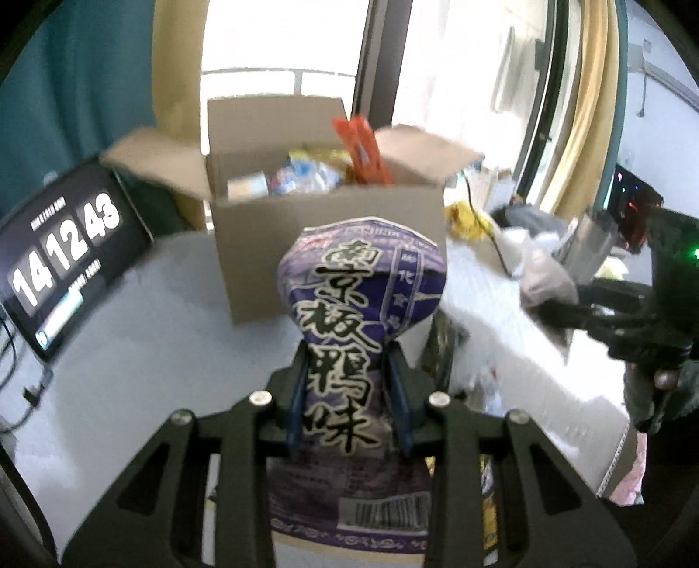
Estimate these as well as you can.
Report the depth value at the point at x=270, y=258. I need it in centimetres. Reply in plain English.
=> Estimated at 23.1cm.
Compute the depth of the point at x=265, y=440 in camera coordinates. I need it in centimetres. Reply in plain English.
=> The camera is 6.8cm from the point at x=265, y=440.
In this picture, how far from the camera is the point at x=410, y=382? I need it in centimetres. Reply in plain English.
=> It's 9.0cm away.
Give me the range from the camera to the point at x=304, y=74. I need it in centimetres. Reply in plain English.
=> About 143.7cm.
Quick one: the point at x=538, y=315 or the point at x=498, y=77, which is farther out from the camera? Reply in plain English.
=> I'd go with the point at x=498, y=77.
